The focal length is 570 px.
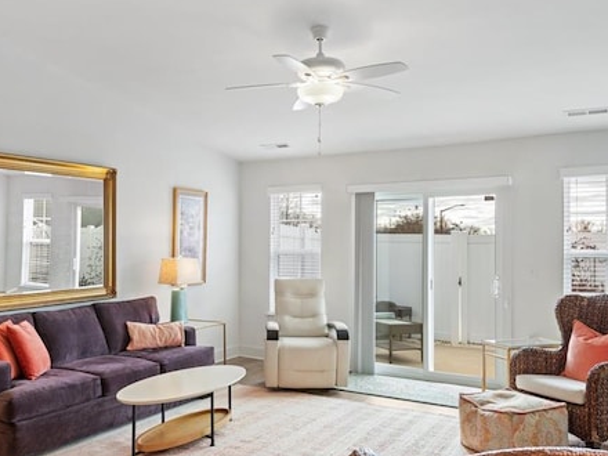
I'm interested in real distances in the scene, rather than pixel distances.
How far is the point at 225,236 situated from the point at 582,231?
12.5 ft

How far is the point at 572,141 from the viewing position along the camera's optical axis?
539 cm

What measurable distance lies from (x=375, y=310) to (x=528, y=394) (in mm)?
2295

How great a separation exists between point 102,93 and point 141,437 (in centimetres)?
324

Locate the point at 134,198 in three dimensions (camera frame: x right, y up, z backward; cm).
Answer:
(-172, 30, -568)

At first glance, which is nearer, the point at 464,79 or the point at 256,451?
the point at 256,451

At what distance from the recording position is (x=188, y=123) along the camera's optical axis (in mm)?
5957

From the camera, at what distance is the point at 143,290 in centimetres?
573

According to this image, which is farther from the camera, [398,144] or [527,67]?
[398,144]

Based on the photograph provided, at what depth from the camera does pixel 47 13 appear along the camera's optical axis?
3890 mm

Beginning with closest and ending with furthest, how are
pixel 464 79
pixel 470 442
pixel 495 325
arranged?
pixel 470 442
pixel 464 79
pixel 495 325

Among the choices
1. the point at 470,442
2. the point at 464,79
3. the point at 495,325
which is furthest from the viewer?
the point at 495,325

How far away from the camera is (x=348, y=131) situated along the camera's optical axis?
5843 millimetres

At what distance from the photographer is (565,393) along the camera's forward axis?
3996 mm

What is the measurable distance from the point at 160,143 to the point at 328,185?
195 centimetres

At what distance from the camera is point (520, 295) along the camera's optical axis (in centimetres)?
554

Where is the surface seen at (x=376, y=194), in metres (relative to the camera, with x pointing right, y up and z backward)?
(0.79, 0.37, -6.39)

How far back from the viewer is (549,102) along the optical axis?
477cm

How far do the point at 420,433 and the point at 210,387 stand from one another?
162 centimetres

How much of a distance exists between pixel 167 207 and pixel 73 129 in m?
1.38

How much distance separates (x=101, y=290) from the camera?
5.25 metres

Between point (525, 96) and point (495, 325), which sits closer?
point (525, 96)

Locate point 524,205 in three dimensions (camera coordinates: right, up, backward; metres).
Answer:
(2.06, 0.21, -5.57)
